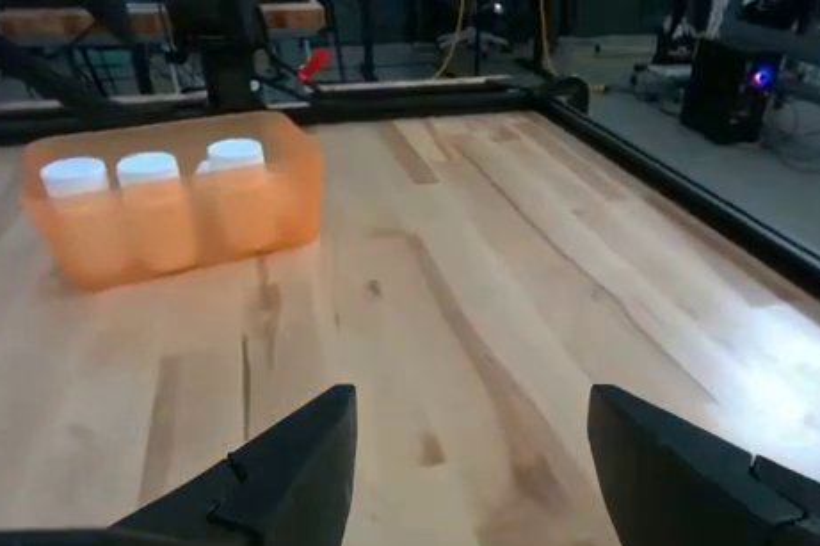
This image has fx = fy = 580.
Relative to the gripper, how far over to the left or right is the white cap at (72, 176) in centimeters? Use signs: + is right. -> -22.8
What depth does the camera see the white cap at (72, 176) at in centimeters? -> 35.0
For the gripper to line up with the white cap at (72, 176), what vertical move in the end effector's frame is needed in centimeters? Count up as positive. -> +1.2
